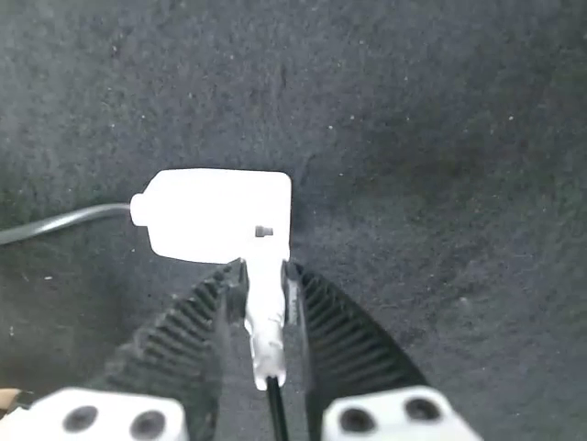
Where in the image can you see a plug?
(266, 339)

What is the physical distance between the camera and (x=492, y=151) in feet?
0.46

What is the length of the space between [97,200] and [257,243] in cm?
6.6

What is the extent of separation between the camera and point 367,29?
0.12 metres

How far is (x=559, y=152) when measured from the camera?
0.14 m

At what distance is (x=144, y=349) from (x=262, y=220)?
2.42 inches

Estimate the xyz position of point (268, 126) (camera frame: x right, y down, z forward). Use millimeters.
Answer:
(-7, -29, 138)

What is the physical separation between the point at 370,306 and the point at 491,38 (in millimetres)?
114

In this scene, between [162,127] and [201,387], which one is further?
[162,127]

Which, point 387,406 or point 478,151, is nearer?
point 387,406

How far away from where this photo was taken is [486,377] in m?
0.21

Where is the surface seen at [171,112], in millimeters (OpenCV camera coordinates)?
(-38, -33, 136)

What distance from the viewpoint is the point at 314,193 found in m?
0.15

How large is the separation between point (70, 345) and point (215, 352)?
5.83 inches

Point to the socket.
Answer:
[215, 216]

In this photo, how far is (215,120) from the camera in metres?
0.14

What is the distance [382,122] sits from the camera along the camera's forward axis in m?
0.14

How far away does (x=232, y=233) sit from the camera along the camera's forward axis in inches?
5.68

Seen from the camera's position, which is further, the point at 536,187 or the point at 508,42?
the point at 536,187
